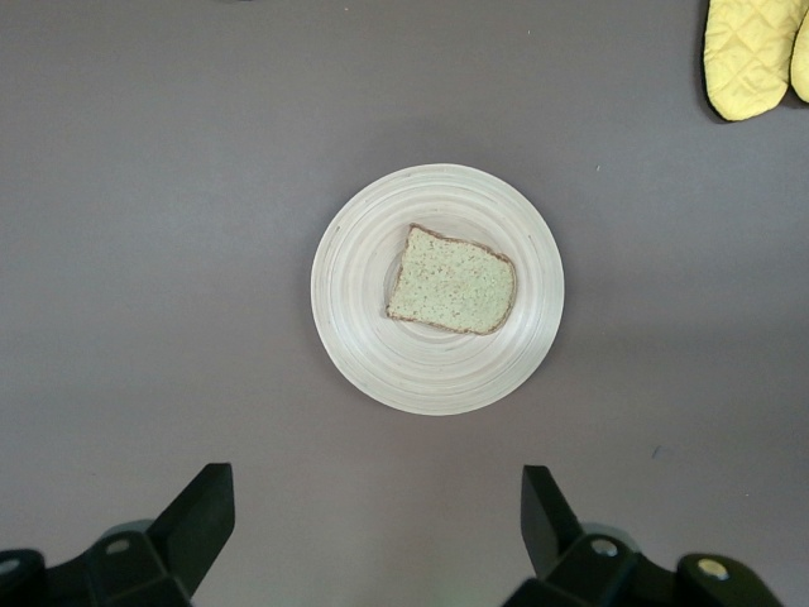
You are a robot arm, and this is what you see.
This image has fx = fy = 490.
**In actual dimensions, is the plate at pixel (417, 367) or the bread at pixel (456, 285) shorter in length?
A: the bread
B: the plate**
A

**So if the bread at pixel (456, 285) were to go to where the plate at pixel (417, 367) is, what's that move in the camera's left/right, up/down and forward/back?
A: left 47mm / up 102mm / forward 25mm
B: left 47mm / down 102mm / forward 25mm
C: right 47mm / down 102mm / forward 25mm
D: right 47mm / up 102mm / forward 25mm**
B

